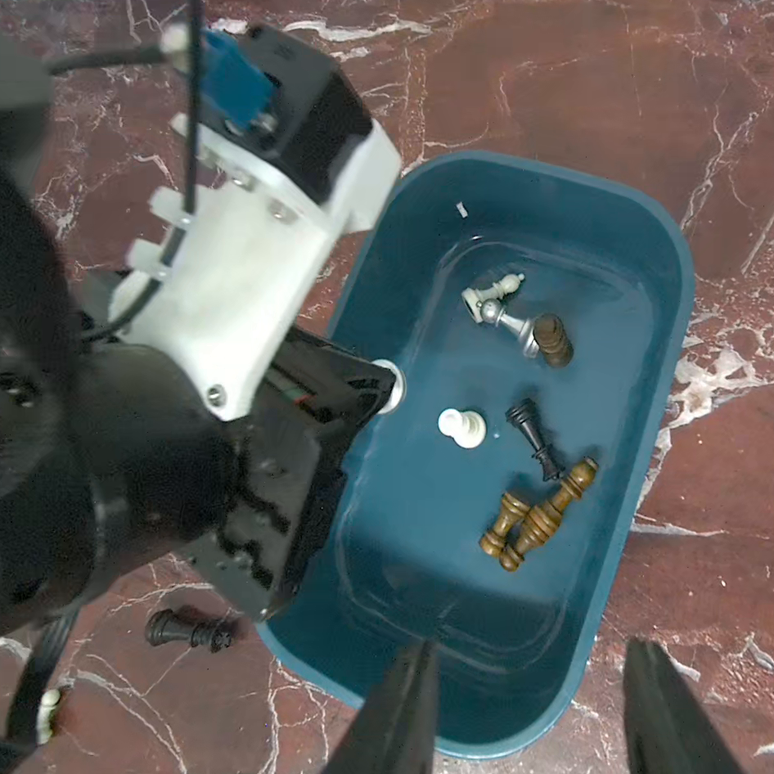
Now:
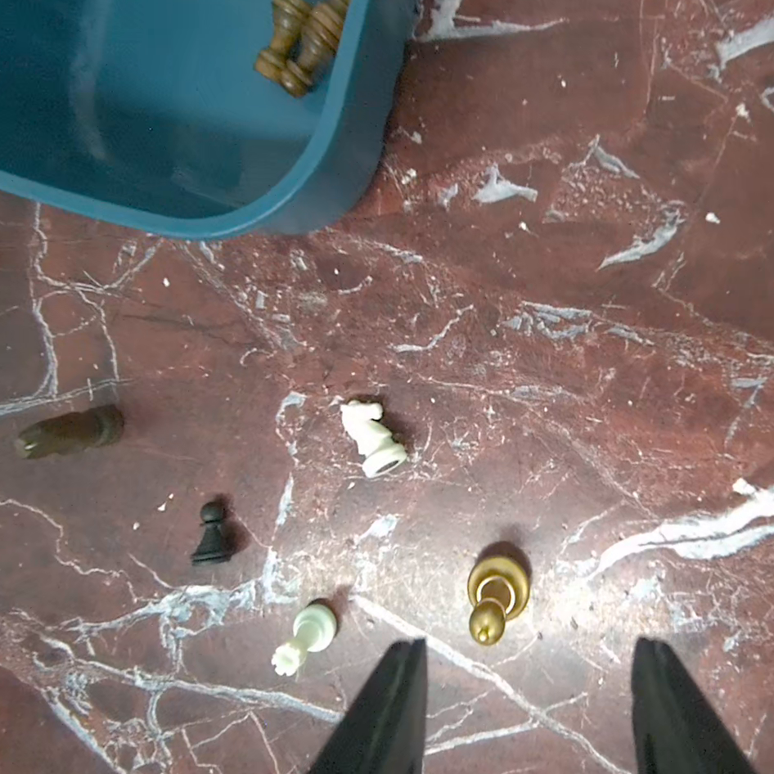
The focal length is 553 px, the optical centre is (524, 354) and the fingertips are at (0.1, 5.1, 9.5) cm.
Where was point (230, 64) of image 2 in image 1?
[453, 532]
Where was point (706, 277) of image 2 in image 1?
out of view
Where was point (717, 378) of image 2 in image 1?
out of view
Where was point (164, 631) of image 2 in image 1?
out of view
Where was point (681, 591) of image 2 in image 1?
out of view
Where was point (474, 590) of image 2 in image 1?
out of view
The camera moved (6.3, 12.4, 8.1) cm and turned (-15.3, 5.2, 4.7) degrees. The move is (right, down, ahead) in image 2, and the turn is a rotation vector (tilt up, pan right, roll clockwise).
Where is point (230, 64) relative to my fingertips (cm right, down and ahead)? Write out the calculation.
In image 1: (453, 532)
Lens distortion: small, but non-square pixels can throw off triangulation
Depth by eye ≈ 23.3 cm
Right of the camera ≈ -12.4 cm
Down from the camera ≈ -11.4 cm
Offset = (right, down, depth) − fingertips = (-12.4, -11.4, 23.3) − (0.1, 5.1, 9.5) = (-12.5, -16.5, 13.8) cm
Is that point where the fingertips would close? no
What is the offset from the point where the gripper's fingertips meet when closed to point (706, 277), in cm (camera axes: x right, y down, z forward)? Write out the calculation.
In image 1: out of view, so can't triangulate
Depth by eye ≈ 22.1 cm
Right of the camera ≈ 7.3 cm
Down from the camera ≈ -2.9 cm
Offset = (right, down, depth) − fingertips = (7.3, -2.9, 22.1) − (0.1, 5.1, 9.5) = (7.2, -8.0, 12.6) cm
Is that point where the fingertips would close? no
